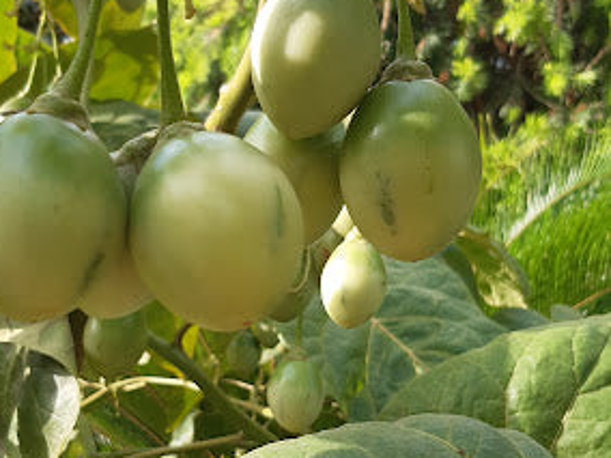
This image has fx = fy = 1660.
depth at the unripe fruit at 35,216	42.5 cm
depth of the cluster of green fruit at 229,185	43.0 cm
